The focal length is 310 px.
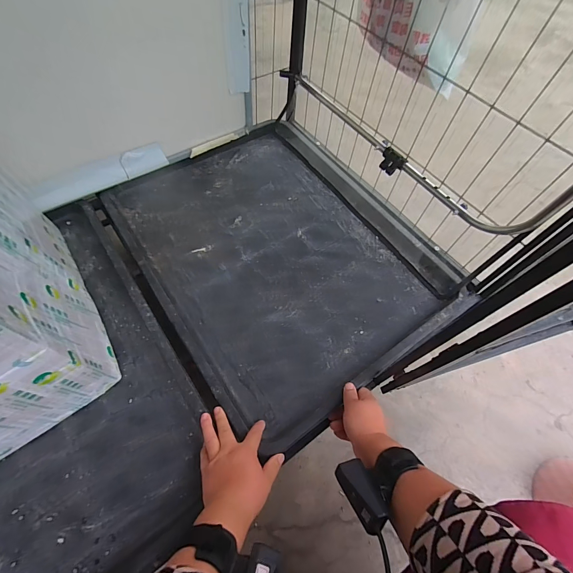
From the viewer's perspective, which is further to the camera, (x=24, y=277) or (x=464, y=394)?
(x=464, y=394)

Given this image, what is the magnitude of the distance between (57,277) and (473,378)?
865 mm

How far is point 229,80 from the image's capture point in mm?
674

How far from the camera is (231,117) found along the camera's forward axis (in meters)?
0.74

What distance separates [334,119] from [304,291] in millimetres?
437

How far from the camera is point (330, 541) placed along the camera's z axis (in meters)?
0.56

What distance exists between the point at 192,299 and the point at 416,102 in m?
0.56

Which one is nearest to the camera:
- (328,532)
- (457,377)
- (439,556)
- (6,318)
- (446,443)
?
(439,556)

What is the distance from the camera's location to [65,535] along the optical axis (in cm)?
42.2

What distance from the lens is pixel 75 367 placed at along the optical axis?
1.342 feet

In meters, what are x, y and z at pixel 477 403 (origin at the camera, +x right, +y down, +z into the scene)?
(0.431, 0.264, 0.696)

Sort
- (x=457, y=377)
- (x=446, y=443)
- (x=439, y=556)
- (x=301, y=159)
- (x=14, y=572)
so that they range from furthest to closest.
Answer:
(x=301, y=159), (x=457, y=377), (x=446, y=443), (x=14, y=572), (x=439, y=556)

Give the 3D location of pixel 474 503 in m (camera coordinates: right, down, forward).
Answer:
(0.180, 0.207, 0.295)

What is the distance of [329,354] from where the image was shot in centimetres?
56.4

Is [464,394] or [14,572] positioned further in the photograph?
[464,394]

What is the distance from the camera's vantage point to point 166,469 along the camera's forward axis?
46.7cm

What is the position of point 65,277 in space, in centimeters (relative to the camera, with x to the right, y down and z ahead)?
(-37.2, -1.5, 51.9)

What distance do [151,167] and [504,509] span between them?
842 millimetres

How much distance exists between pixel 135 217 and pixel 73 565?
598 millimetres

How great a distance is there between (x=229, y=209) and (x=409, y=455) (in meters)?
0.59

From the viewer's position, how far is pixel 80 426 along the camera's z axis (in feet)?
1.59

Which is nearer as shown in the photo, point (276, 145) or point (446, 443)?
point (446, 443)

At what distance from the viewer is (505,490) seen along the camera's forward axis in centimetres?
61.4
